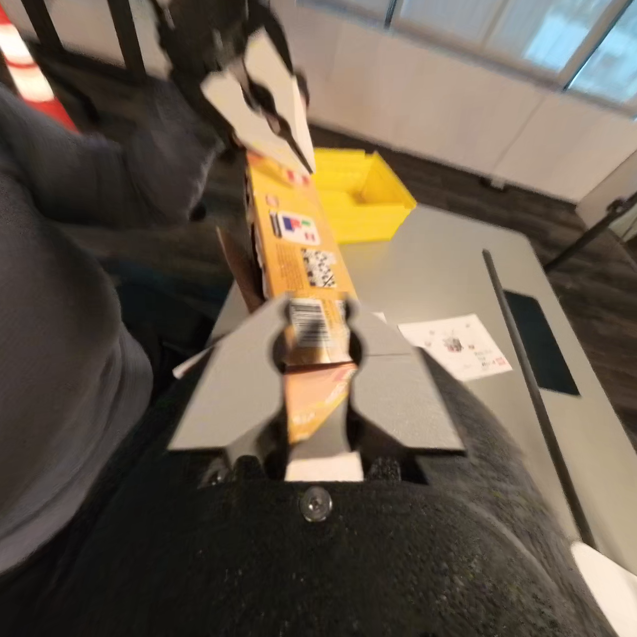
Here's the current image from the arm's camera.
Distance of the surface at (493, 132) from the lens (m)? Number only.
2.43
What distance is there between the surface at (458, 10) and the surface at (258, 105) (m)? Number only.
2.88
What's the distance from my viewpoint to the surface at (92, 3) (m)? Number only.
2.01
